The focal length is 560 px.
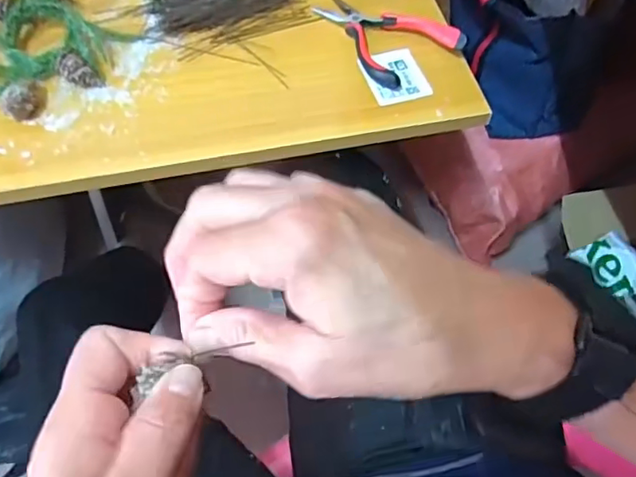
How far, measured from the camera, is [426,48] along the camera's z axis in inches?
19.53

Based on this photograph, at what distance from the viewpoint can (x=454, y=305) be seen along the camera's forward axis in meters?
0.18

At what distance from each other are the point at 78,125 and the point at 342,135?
0.696ft

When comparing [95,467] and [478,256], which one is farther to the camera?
[478,256]

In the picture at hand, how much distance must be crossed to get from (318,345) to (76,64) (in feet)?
1.26

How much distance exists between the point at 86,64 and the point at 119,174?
0.10 metres

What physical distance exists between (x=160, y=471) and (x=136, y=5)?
18.45 inches

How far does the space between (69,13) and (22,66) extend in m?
0.06

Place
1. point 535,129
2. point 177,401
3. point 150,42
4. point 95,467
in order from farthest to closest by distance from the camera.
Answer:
point 535,129 > point 150,42 > point 177,401 > point 95,467

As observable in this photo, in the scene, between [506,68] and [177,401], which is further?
[506,68]

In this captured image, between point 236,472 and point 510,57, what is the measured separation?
23.62 inches

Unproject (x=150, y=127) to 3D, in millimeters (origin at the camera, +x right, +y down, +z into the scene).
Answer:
(-133, -88, 454)

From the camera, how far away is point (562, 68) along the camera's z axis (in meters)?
0.69

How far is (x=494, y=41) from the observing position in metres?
0.74

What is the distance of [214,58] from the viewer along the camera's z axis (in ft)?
1.63

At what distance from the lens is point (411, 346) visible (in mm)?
180

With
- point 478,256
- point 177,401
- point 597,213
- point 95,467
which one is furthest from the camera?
point 478,256

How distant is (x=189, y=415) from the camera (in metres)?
0.20

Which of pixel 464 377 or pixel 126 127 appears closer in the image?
pixel 464 377

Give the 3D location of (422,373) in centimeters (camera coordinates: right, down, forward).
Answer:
(3.5, 4.5, 18.3)

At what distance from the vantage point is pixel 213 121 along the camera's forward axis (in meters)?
0.46

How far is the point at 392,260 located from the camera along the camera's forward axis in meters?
0.18

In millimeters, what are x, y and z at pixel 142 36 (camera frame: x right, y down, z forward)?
(-155, -180, 509)
